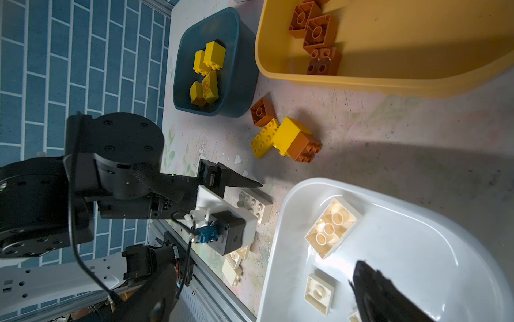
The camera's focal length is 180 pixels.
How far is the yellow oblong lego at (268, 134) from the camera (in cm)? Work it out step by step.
Actual size ≈ 6.4 cm
Edges: (253, 152), (278, 124)
Apparent size = sqrt((278 - 253)^2 + (152 - 124)^2) = 38 px
Distance from the camera = focal length * actual size / apparent size = 180 * 6.4 / 38 = 30.3 cm
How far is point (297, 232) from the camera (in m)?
0.232
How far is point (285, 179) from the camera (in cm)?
28.4
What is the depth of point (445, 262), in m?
0.157
